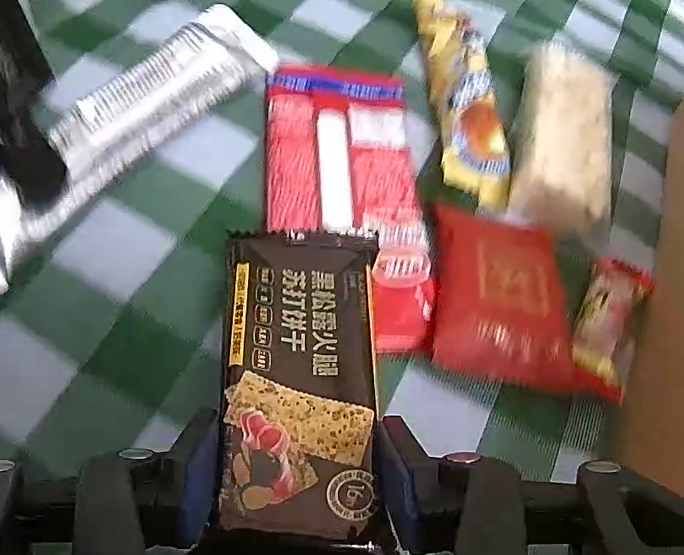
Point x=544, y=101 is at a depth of 276 millimeters.
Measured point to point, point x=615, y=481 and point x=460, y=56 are 232 millimeters apart.
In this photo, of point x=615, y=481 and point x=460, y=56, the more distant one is point x=460, y=56.
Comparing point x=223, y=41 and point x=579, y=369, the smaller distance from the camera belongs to point x=579, y=369.
